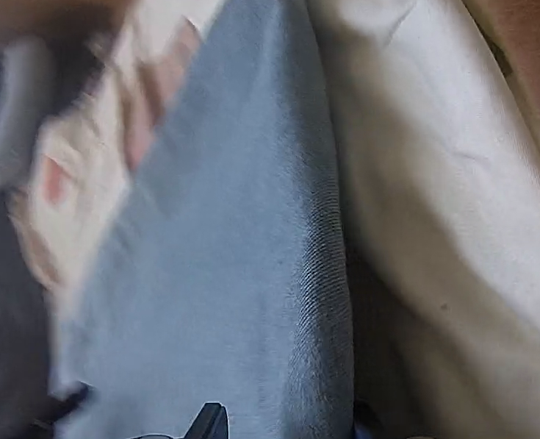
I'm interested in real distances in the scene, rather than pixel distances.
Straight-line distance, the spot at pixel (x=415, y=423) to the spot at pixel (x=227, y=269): 7.7 cm.
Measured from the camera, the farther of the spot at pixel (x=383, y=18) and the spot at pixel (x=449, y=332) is the spot at pixel (x=383, y=18).
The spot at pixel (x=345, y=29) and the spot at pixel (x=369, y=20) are 1.0 cm apart.
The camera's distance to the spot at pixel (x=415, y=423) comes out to 14.4 cm.
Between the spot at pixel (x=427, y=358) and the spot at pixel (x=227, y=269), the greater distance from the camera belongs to the spot at pixel (x=227, y=269).
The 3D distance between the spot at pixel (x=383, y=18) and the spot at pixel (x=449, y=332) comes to 10.1 cm.
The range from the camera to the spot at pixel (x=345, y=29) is 17.9 cm.
